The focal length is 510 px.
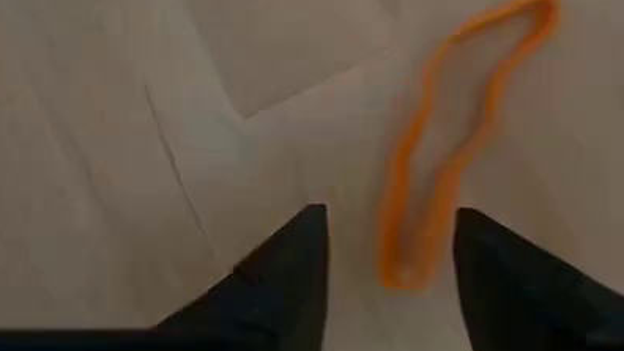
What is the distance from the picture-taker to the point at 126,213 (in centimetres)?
13.2

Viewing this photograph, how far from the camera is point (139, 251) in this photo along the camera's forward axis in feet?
0.434

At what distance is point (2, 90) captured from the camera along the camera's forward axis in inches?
5.21

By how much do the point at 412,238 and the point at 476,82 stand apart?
0.043 meters

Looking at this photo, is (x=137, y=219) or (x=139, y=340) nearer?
(x=139, y=340)

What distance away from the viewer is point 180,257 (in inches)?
5.19

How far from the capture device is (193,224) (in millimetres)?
131

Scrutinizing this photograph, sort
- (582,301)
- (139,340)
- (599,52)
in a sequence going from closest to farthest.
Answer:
1. (139,340)
2. (582,301)
3. (599,52)

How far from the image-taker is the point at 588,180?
127 millimetres

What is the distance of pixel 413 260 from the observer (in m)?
0.130

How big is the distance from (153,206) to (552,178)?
10.1 cm

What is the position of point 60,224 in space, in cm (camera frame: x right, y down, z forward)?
(-6.3, 1.2, 13.3)

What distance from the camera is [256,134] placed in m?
0.130

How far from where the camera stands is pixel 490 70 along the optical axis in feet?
0.418

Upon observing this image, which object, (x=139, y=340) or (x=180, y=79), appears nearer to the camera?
(x=139, y=340)

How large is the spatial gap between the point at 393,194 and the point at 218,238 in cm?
4.5

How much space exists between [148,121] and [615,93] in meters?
0.119

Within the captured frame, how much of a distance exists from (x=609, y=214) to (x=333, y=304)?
0.074 meters

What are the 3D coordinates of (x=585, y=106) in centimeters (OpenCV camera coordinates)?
(7.0, -1.8, 12.7)

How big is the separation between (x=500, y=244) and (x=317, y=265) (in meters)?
0.030

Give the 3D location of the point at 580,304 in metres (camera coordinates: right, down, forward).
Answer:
(0.034, 0.016, 0.064)

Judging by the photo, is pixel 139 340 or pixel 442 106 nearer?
pixel 139 340

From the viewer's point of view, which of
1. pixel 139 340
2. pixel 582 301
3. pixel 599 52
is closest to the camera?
pixel 139 340
